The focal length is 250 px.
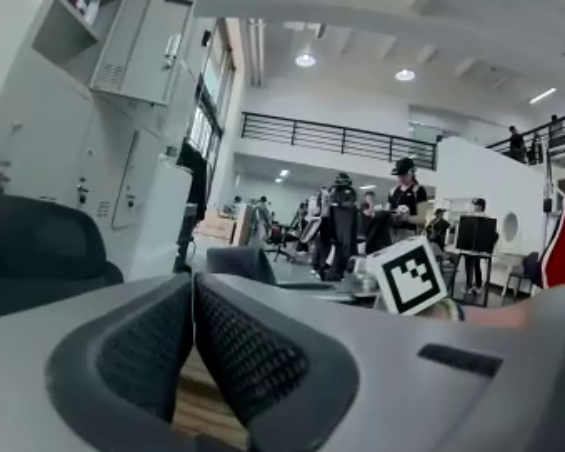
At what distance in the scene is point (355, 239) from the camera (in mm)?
2251

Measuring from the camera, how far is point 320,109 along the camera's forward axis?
5.236m

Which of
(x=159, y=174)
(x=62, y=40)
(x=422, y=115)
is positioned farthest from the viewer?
(x=422, y=115)

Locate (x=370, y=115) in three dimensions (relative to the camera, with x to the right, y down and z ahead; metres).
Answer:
(2.083, -2.311, 5.458)

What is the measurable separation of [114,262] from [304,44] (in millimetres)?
5803

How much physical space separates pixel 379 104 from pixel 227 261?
20.440 ft

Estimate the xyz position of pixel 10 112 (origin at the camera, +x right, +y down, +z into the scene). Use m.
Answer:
(-0.577, -0.213, 0.297)

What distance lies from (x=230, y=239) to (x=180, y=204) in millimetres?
3891

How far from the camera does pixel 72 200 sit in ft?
1.998

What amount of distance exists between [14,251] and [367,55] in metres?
6.566

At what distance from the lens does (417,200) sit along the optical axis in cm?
276.5

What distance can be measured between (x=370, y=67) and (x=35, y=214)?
6421 mm

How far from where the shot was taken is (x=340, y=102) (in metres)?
5.283

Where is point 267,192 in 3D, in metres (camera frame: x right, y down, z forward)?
(-0.320, -0.737, 5.765)

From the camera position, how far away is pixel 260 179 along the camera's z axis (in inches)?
225.79

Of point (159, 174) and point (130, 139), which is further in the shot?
point (159, 174)

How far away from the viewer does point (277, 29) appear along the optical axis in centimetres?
454.5

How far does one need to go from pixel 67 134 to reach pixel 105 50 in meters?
0.321

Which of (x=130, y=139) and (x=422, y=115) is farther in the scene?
(x=422, y=115)

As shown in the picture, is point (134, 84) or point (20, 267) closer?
point (20, 267)

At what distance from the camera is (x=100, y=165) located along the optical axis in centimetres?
70.8

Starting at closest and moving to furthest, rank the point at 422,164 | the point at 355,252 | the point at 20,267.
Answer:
the point at 20,267 < the point at 355,252 < the point at 422,164

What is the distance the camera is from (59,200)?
54.9cm
